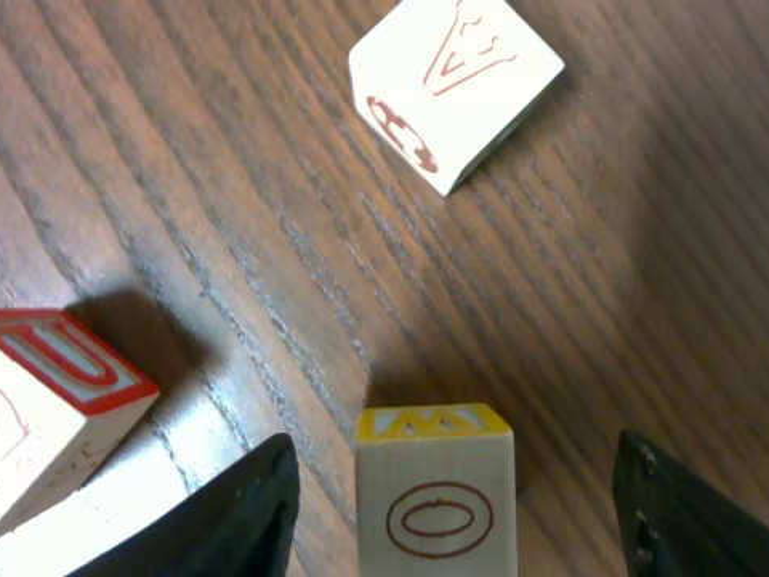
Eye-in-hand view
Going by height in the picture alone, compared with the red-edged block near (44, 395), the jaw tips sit lower.
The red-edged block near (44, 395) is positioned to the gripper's left.
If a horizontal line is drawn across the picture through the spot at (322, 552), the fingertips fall above it.
